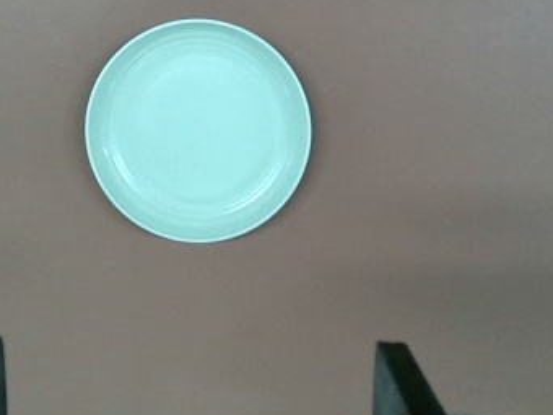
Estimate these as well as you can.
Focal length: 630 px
Distance from the end of the fingers to the blue plate at <197, 124>, please.
[1] 16.4 inches
[2] 28.2 inches
1
